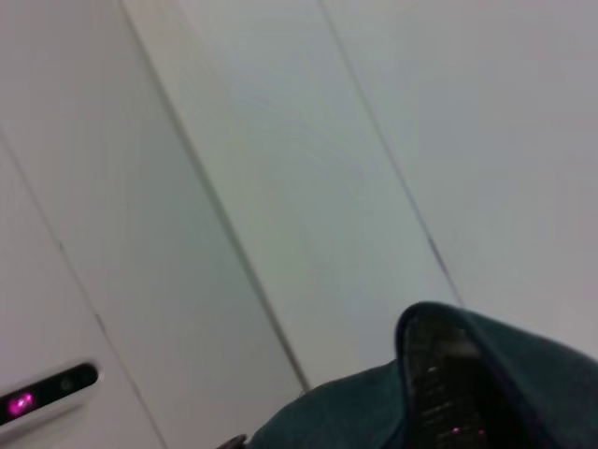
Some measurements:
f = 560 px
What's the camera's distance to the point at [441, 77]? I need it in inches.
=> 20.6 in
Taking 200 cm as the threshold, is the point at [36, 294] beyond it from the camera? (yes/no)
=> no
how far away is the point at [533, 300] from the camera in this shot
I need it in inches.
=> 22.2 in
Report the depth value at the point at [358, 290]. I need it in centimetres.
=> 86.8 cm
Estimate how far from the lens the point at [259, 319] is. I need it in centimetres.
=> 130.0 cm
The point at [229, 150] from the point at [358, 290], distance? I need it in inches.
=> 14.9 in
